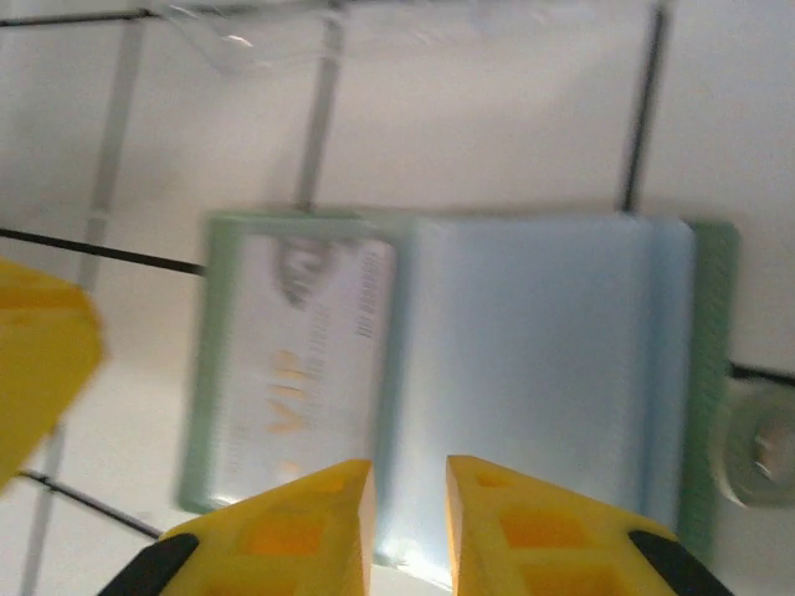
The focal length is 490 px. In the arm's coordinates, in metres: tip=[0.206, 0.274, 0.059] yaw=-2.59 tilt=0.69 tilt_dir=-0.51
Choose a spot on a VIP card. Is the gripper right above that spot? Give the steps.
VIP card: at (304, 360)
Spot straight below the gripper: (461, 450)
Error right in the picture ≈ -0.049 m
Error up in the picture ≈ 0.025 m
Picture right, in the arm's axes = (cos(yaw), sin(yaw)) = (cos(-2.59), sin(-2.59)) = (-0.852, -0.524)
Picture up, in the arm's axes = (-sin(yaw), cos(yaw)) = (0.524, -0.852)
Move = error right × picture right + error up × picture up = -0.049 × (-0.852, -0.524) + 0.025 × (0.524, -0.852) = (0.055, 0.004) m
Goal = tip + move = (0.206, 0.274) + (0.055, 0.004) = (0.261, 0.278) m
Distance to move = √(0.055² + 0.004²) = 0.055 m
Lined up (within 0.02 m)? 0.055 ≥ 0.02, so no
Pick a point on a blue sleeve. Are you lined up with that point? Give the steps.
Blue sleeve: at (534, 373)
Spot straight below the gripper: (461, 450)
Error right in the picture ≈ 0.019 m
Error up in the picture ≈ 0.020 m
Picture right, in the arm's axes = (cos(yaw), sin(yaw)) = (cos(-2.59), sin(-2.59)) = (-0.852, -0.524)
Picture up, in the arm's axes = (-sin(yaw), cos(yaw)) = (0.524, -0.852)
Move = error right × picture right + error up × picture up = 0.019 × (-0.852, -0.524) + 0.020 × (0.524, -0.852) = (-0.006, -0.027) m
Goal = tip + move = (0.206, 0.274) + (-0.006, -0.027) = (0.200, 0.247) m
Distance to move = √((-0.006)² + (-0.027)²) = 0.028 m
Lined up (within 0.02 m)? 0.028 ≥ 0.02, so no
